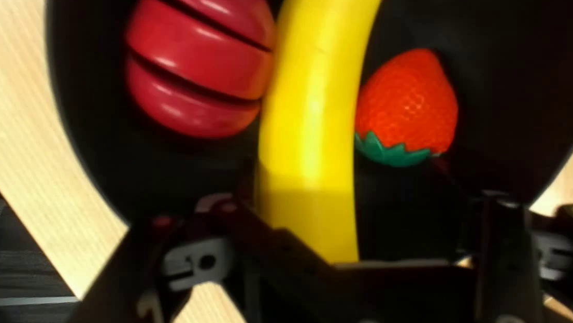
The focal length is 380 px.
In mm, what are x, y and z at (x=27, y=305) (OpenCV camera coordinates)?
(-951, 528, 1394)

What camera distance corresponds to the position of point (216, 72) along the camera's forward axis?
11.8cm

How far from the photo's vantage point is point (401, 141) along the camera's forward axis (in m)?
0.163

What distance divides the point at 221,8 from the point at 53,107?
122mm

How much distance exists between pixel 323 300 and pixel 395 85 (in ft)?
0.365

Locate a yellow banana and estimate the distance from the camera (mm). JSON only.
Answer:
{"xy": [311, 102], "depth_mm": 135}

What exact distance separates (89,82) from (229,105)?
0.142 feet

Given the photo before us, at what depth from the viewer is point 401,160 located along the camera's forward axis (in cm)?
16.7

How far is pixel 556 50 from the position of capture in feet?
0.444

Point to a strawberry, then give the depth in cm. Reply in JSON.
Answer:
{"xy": [409, 105], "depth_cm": 15.9}

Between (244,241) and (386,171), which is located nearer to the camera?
(244,241)

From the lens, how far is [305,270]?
83 mm

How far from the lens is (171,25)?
0.111m

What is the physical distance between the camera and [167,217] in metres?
0.111

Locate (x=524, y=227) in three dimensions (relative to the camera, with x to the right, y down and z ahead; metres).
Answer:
(0.062, 0.017, 0.099)

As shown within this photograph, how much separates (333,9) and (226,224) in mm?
82

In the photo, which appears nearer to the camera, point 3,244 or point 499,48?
point 499,48

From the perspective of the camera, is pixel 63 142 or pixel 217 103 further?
pixel 63 142

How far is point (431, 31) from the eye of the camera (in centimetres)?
17.2
